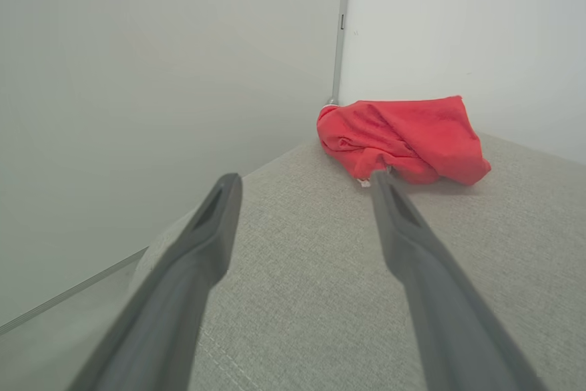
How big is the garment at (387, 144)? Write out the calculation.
True size ≈ 16.8 cm
Edges: (323, 148), (479, 139)
Size in pixels = √((479 − 323)² + (148 − 139)²) = 156 px
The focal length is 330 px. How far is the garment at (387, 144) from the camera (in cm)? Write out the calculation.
Distance = focal length × true size ÷ size in pixels = 330 × 16.8 ÷ 156 = 35.5 cm
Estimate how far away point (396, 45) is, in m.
0.79
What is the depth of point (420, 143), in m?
0.33
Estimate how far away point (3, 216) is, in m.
0.45
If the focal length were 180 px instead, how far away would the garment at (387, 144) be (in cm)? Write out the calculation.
Distance = focal length × true size ÷ size in pixels = 180 × 16.8 ÷ 156 = 19.4 cm
